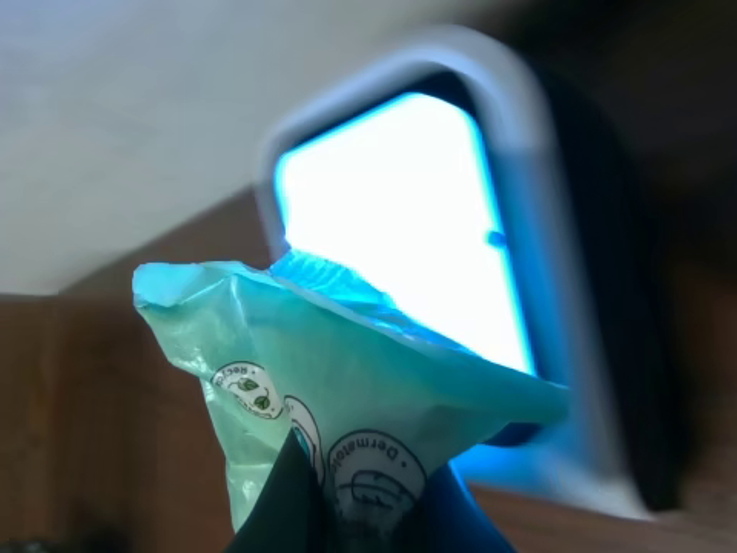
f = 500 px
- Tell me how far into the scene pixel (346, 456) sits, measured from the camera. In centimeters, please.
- Maybe 7.3 cm.
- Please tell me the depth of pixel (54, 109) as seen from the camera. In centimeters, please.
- Somewhere near 21.7 cm.
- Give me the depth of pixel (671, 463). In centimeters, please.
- That's 14.0 cm.
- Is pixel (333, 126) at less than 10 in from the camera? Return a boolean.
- True
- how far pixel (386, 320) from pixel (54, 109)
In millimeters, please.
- The distance is about 216 mm.
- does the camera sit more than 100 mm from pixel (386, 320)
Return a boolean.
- False
